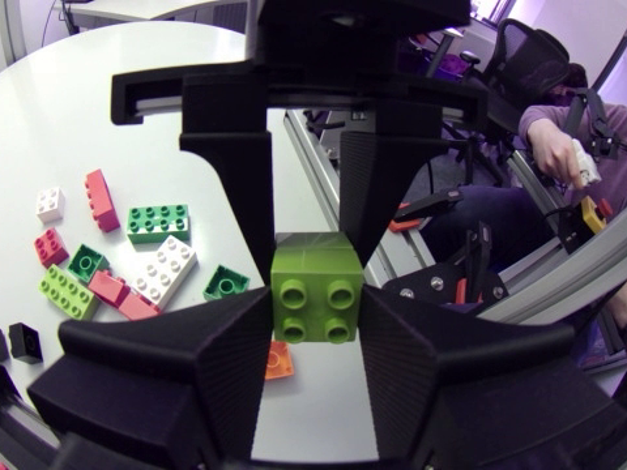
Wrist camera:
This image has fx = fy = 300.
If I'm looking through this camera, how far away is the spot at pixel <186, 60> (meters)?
0.453 meters
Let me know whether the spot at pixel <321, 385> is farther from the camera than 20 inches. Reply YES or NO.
NO
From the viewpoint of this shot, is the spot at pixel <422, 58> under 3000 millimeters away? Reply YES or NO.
YES
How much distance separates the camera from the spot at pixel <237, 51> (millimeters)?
506 millimeters
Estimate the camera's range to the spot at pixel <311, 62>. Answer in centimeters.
8.6 centimeters
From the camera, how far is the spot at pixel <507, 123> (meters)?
1.192 meters
